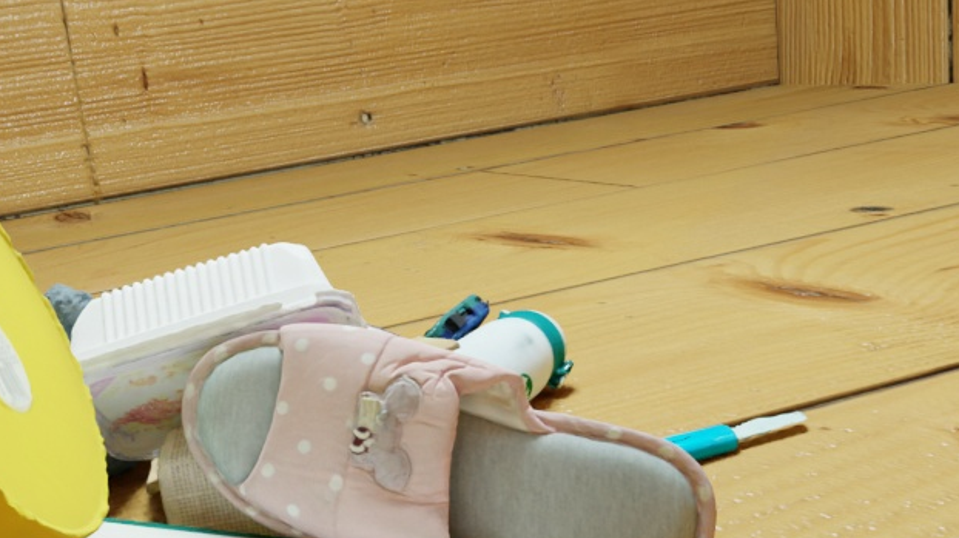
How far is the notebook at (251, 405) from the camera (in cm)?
93.0
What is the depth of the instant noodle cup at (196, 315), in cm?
80.6
